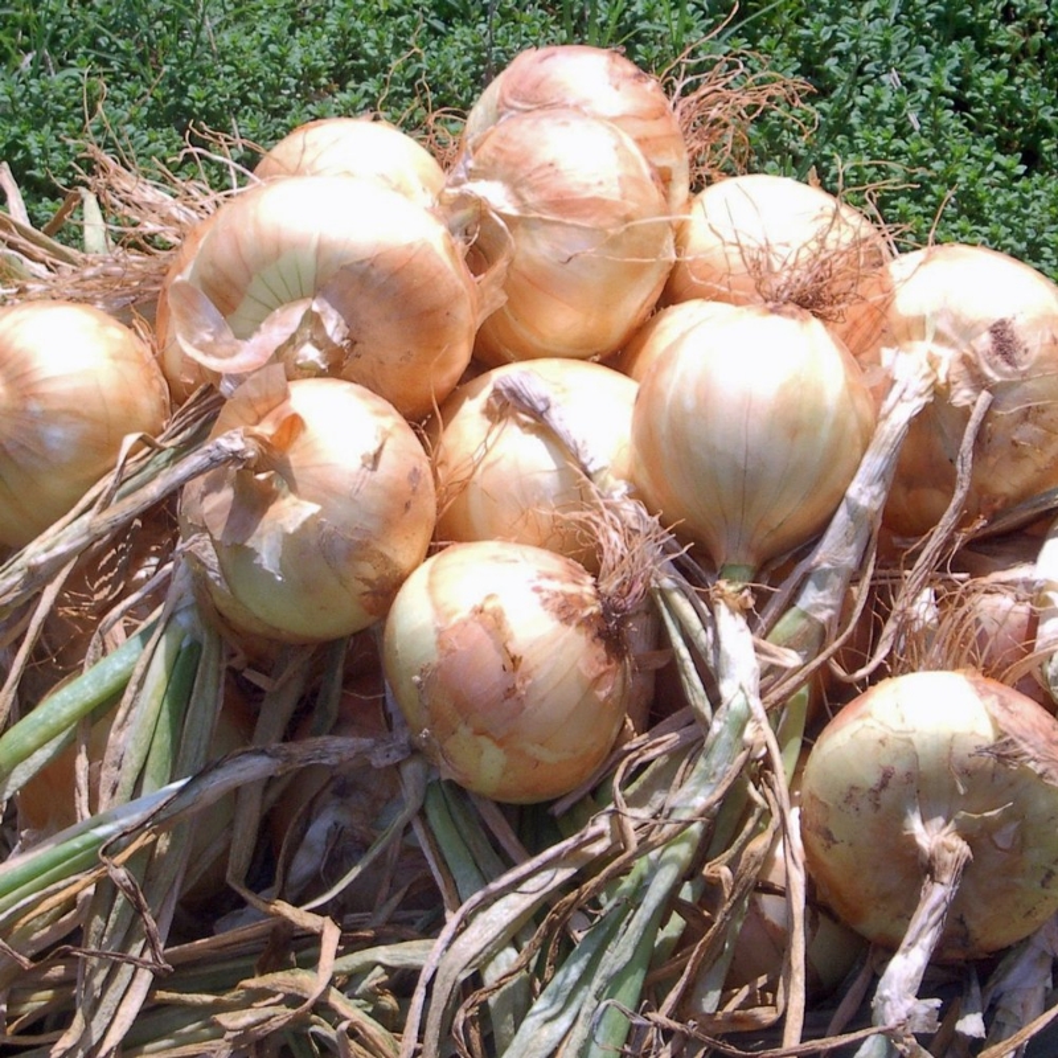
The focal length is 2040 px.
> Guess how far the onion near <328, 290> is from the lens. Report lengths in centimetres. Just the number.
65.4
> I'd like to know how much farther the surface at <410, 164> is than the surface at <415, 701> from where the camera is. Report lengths in centimetres. Just the number.
11.9
> Work out how far the surface at <538, 204> is from the camera's viewpoint. Report lengths in centimetres. Just the number.
70.0
